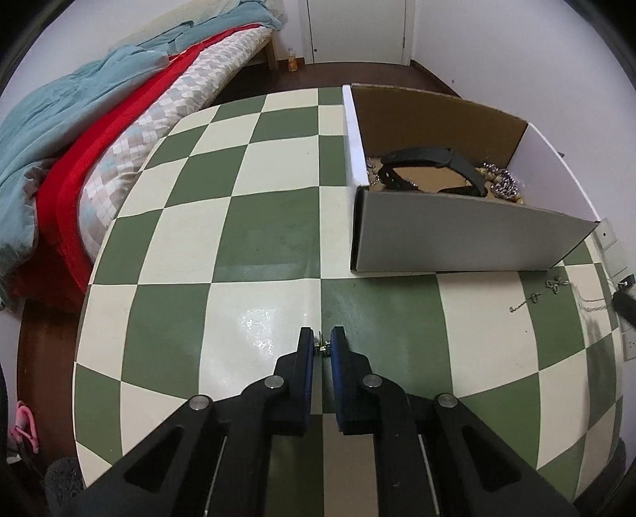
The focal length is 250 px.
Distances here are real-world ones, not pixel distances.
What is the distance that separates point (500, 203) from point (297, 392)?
117 millimetres

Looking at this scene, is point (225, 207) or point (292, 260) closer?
point (292, 260)

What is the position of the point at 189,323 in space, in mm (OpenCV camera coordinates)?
(-87, 36, 144)

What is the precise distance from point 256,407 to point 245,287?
97 millimetres

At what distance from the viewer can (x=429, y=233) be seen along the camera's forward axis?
0.365ft

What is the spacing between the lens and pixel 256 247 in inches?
6.58

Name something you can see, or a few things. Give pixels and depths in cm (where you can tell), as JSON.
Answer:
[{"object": "open cardboard box", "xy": [457, 234], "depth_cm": 11.0}, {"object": "small gold earring", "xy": [321, 348], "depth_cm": 13.2}, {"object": "black band", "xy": [433, 158]}, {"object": "checkered table", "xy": [239, 238], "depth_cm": 17.2}]

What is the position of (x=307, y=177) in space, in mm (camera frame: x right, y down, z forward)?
(-10, -78, 196)

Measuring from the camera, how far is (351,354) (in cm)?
9.8

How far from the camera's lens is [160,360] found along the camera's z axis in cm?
13.2

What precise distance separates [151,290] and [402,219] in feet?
0.594

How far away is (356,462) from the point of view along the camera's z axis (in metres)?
0.101

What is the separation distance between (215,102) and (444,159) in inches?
70.93

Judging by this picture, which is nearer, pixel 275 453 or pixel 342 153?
pixel 275 453

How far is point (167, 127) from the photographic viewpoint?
0.336 metres

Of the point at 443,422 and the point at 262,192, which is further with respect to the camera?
the point at 262,192

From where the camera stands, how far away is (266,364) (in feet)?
0.427

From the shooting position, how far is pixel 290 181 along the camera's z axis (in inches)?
7.67
